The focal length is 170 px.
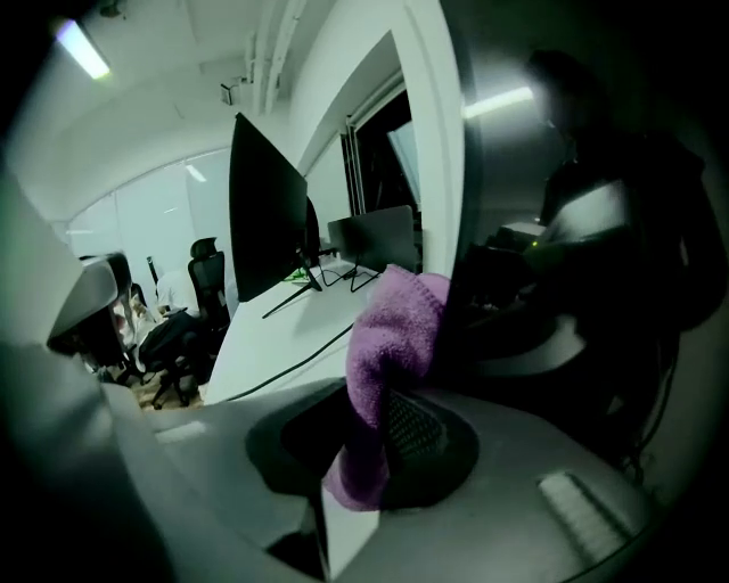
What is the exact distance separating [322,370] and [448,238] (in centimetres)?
49.2

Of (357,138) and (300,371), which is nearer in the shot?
(300,371)

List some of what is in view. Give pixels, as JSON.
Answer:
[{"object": "cloth", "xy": [392, 341]}]

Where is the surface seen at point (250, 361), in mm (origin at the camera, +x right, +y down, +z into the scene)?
(-238, 146, 310)

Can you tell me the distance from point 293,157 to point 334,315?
2510 mm

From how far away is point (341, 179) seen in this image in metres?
1.267

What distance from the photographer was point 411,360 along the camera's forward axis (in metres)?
0.087

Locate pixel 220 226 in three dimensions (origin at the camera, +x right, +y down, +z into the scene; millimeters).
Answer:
(-1877, -869, 1799)

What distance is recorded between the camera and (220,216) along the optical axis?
1.767 metres

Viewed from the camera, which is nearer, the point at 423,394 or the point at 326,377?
the point at 423,394

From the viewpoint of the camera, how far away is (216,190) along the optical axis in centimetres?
164.7

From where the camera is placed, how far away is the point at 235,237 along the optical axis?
0.270 meters

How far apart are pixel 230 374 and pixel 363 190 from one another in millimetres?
1281

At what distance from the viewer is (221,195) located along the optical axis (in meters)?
1.696

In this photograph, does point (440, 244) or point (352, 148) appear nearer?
point (440, 244)

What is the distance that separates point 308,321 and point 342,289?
217mm

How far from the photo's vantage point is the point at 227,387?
0.796ft

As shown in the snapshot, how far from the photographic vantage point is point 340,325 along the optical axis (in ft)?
1.337
